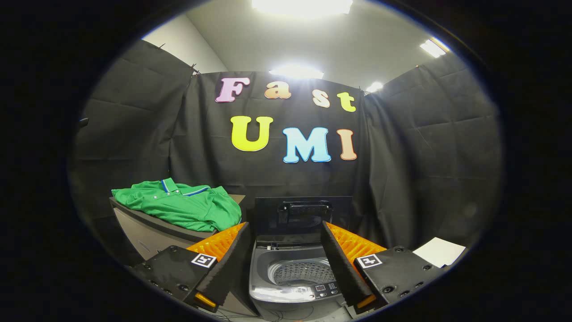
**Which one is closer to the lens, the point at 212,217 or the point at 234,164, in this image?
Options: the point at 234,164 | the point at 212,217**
the point at 212,217

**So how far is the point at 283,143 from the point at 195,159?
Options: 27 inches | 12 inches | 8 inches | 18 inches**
27 inches

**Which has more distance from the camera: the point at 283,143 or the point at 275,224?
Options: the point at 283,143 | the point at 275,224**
the point at 283,143

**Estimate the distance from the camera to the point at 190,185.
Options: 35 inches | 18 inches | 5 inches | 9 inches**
35 inches

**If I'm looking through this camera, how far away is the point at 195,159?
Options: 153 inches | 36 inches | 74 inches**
36 inches

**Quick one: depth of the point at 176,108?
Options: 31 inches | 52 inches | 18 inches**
31 inches

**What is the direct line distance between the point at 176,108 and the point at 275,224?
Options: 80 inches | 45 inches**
45 inches

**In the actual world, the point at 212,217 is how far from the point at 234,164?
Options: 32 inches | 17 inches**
32 inches

